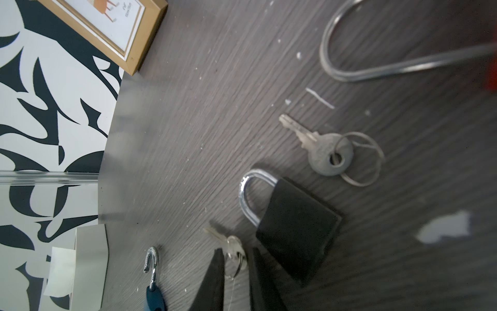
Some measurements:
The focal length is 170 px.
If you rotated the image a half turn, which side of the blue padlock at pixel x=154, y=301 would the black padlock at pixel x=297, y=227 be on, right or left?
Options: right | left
left
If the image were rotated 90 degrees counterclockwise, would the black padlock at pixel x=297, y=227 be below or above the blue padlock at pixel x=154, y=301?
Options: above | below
above
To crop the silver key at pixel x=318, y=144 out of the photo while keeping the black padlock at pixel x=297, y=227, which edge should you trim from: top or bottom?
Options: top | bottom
top
